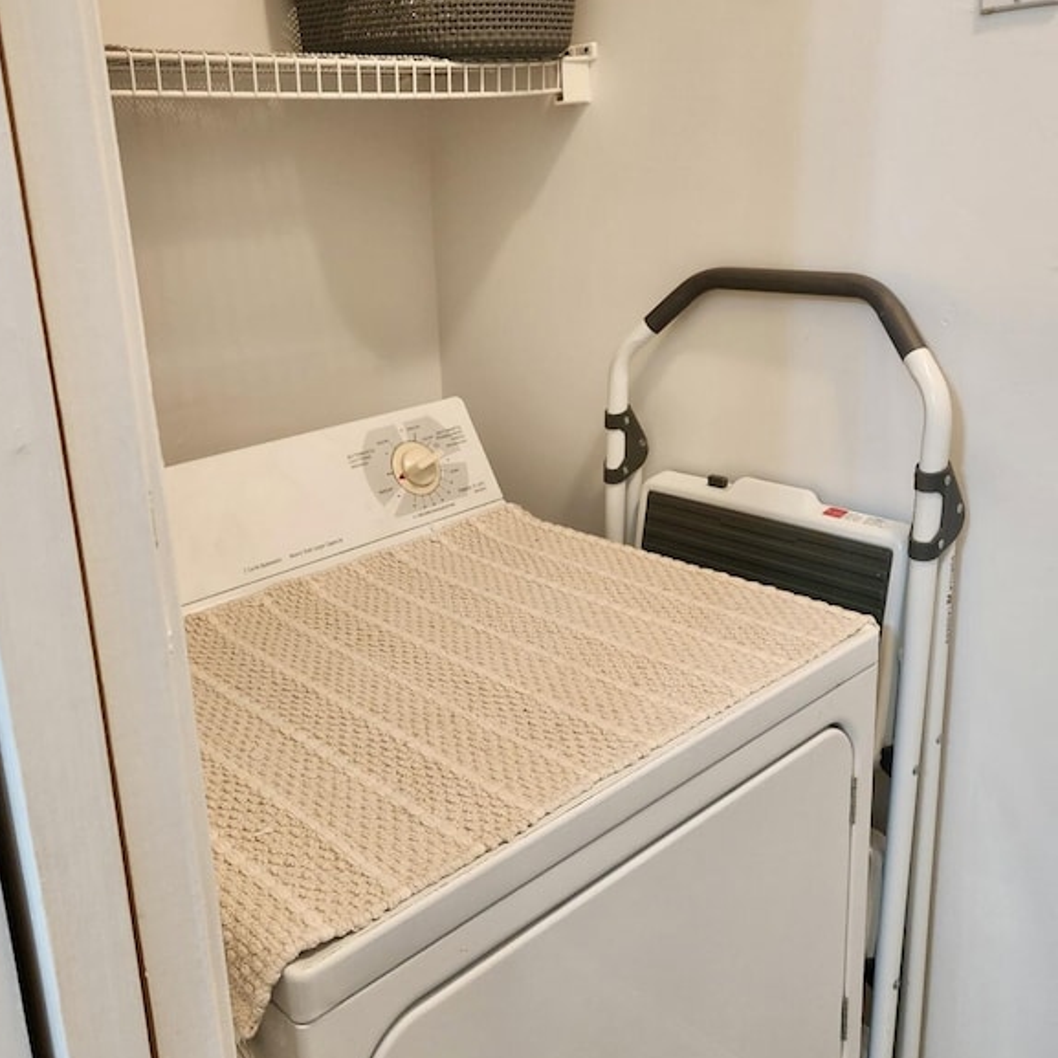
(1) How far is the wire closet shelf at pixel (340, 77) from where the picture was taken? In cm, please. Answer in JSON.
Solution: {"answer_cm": 154.0}
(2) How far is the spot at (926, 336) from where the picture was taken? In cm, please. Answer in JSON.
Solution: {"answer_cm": 139.9}
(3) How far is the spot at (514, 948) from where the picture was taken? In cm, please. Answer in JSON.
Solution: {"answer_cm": 109.8}
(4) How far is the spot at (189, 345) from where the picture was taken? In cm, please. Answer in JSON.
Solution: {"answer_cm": 168.8}
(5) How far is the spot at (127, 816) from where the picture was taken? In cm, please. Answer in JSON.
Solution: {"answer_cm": 80.1}
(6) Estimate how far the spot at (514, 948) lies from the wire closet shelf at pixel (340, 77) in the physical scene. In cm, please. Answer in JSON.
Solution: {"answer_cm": 91.2}
